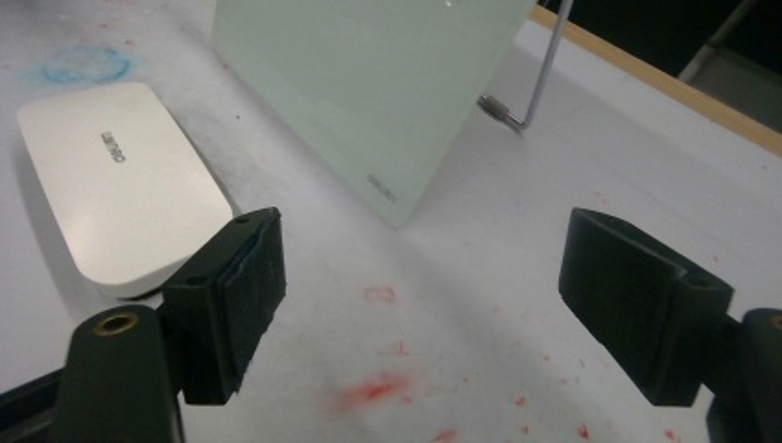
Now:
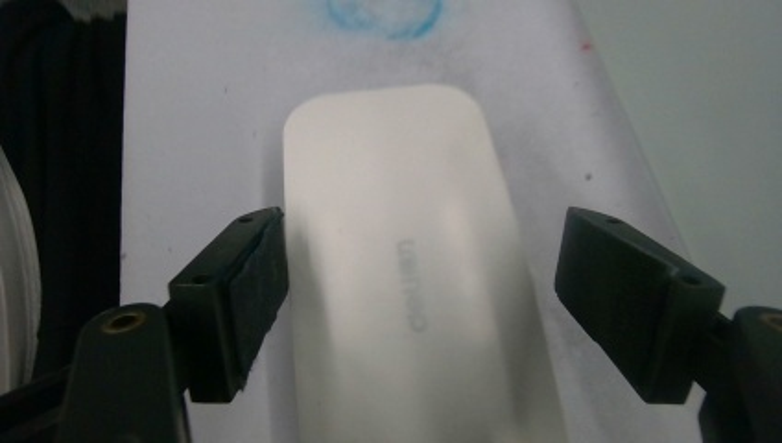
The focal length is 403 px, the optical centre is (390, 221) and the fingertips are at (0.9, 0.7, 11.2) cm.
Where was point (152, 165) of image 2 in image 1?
out of view
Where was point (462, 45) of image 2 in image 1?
[147, 78]
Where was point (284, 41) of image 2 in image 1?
[12, 95]
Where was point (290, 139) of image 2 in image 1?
[25, 125]
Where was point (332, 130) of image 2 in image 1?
[54, 110]
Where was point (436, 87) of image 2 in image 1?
[121, 85]
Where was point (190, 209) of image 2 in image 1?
out of view
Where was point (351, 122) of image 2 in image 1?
[67, 105]
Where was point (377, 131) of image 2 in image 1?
[85, 105]
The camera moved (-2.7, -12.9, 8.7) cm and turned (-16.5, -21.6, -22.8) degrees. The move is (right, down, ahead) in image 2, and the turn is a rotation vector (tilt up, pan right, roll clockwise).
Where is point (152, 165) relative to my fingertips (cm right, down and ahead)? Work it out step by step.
Same point in image 1: out of view, so can't triangulate
Estimated depth ≈ 14.1 cm
Right of the camera = (x - centre x) * depth / focal length = (152 - 390) * 14.1 / 403 = -8.3 cm
Down from the camera = (y - centre y) * depth / focal length = (165 - 221) * 14.1 / 403 = -2.0 cm
From the fingertips = (right, down, depth) - fingertips = (-8.3, -2.0, 14.1) - (0.9, 0.7, 11.2) = (-9.2, -2.7, 2.9) cm
If I closed now, would that point be between the fingertips? no
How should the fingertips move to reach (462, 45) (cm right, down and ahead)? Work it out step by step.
Same point in image 1: (147, 78)
Lens distortion: small
Without the rotation = (147, 78) rotated by (16.5, 21.6, 22.8) degrees = (393, -105)
Parallax in y = -105 - 45 = -150 px
Pixels from centre = -105 - 221 = -326 px
Depth = (focal length * move down - pixels from centre * move ahead) / parallax = (403 * (-12.9) - (-326) * 8.7) / (-150) = (-5198.7 - (-2836.2)) / (-150) = -2362.5 / (-150) = 15.8 cm
Right of the camera = (x - centre x) * depth / focal length = (462 - 390) * 15.8 / 403 = 2.8 cm
Down from the camera = (y - centre y) * depth / focal length = (45 - 221) * 15.8 / 403 = -6.9 cm
From the fingertips = (right, down, depth) - fingertips = (2.8, -6.9, 15.8) - (0.9, 0.7, 11.2) = (1.9, -7.6, 4.6) cm
If I closed now, would that point be between the fingertips? no
